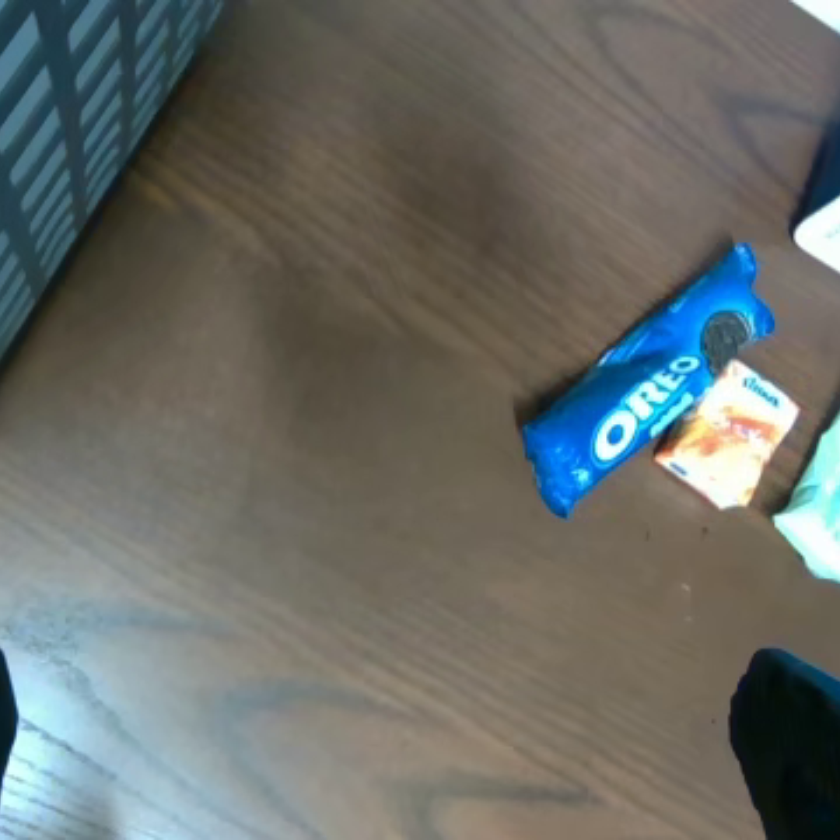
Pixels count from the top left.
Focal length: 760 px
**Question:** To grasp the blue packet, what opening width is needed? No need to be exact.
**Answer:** 5 cm.

